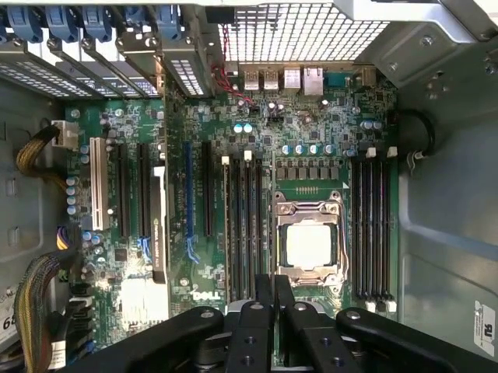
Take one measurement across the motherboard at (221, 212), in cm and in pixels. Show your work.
Actual size ~ 30.8 cm
Endpoints: (79, 225), (396, 198)
Size in pixels = sqrt((396 - 79)**2 + (225 - 198)**2) = 318 px
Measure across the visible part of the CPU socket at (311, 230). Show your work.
Actual size ~ 8.1 cm
Endpoints: (310, 201), (313, 284)
Size in pixels = sqrt((313 - 310)**2 + (284 - 201)**2) = 83 px
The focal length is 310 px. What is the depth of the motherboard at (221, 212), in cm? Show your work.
Depth = focal length * actual size / size in pixels = 310 * 30.8 / 318 = 30.0 cm
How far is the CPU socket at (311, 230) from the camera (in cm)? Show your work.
Depth = focal length * actual size / size in pixels = 310 * 8.1 / 83 = 30.3 cm
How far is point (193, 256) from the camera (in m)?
0.293
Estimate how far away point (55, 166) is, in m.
0.280
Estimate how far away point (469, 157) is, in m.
0.208
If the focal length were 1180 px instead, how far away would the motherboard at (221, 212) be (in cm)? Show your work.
Depth = focal length * actual size / size in pixels = 1180 * 30.8 / 318 = 114.3 cm
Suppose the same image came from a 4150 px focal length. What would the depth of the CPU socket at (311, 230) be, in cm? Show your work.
Depth = focal length * actual size / size in pixels = 4150 * 8.1 / 83 = 405.0 cm
